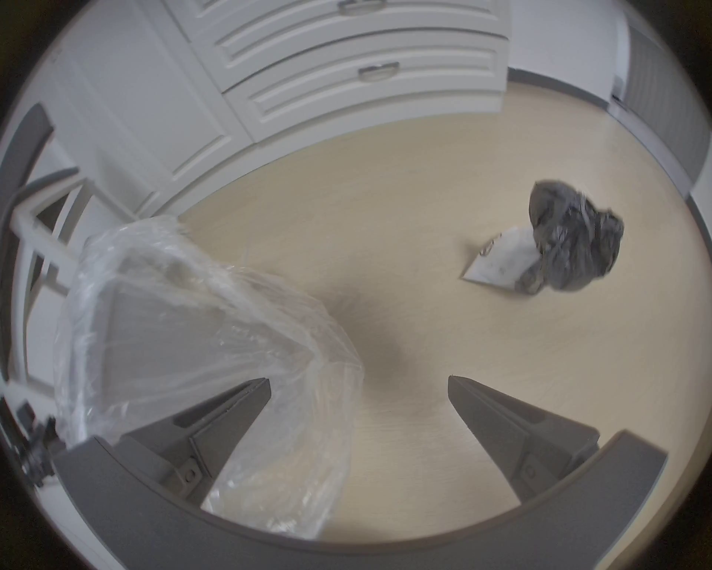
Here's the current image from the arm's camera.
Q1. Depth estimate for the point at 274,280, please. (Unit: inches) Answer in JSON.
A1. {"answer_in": 12.8}

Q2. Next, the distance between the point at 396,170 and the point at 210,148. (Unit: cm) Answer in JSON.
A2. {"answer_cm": 57.1}

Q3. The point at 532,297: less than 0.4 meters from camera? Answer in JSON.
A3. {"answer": true}

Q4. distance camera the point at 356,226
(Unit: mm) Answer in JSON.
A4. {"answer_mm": 326}

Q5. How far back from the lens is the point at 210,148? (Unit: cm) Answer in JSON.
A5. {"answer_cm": 42.5}

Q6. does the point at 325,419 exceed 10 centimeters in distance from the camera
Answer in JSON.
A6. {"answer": true}

